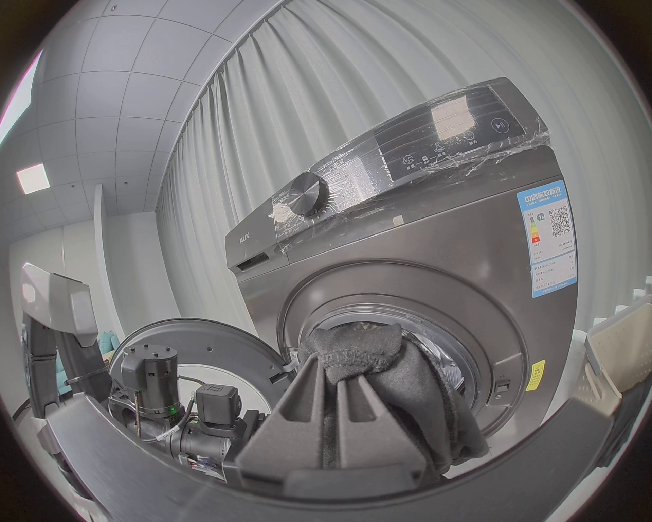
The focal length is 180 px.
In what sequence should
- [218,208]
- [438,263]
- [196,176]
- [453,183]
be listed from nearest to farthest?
[453,183], [438,263], [218,208], [196,176]

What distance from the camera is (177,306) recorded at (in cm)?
287.9

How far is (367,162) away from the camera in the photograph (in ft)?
0.608

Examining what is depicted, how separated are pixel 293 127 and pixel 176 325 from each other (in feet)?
3.433

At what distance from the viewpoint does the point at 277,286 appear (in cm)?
32.0

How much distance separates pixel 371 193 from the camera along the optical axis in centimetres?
18.5

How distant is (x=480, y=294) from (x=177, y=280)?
3680 mm

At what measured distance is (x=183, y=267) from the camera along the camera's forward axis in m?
2.110

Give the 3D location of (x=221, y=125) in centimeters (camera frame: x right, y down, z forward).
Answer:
(-86.5, -112.4, 109.9)

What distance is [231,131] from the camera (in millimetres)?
1098

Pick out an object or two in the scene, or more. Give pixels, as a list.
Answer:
- cloth (407,388)

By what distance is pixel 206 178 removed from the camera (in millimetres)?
1330

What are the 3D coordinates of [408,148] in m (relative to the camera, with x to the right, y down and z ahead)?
(0.087, -0.120, 0.157)

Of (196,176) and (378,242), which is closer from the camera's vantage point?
(378,242)

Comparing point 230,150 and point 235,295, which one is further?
point 235,295

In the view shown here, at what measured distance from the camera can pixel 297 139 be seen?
0.835 m

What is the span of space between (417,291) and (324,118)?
920mm

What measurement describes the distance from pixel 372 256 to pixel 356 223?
4.4cm
